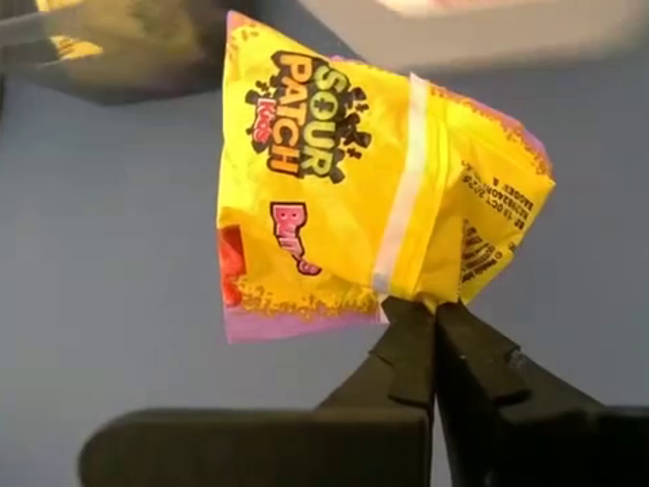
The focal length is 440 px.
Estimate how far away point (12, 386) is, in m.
0.26
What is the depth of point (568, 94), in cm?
17.2
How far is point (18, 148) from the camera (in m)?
0.28
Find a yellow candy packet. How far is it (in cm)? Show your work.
Location: (386, 181)
Endpoints: (221, 176), (549, 193)
Size in pixels = sqrt((549 - 221)^2 + (193 - 176)^2) = 328 px
True size ≈ 7.3 cm
Depth = focal length * true size / size in pixels = 440 * 7.3 / 328 = 9.8 cm
